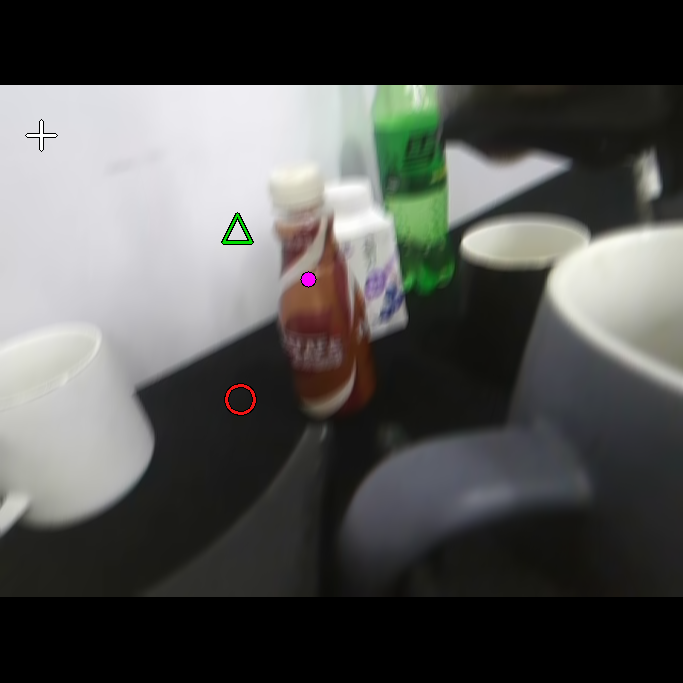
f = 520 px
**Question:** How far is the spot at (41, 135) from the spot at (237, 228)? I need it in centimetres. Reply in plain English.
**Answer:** ~15.6 cm

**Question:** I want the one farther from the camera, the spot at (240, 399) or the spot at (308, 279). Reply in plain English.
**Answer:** The spot at (240, 399).

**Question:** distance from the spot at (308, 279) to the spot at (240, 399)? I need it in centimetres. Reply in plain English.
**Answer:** Roughly 12.3 cm.

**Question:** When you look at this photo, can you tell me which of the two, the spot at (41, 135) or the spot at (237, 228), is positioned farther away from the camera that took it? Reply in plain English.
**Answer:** The spot at (237, 228).

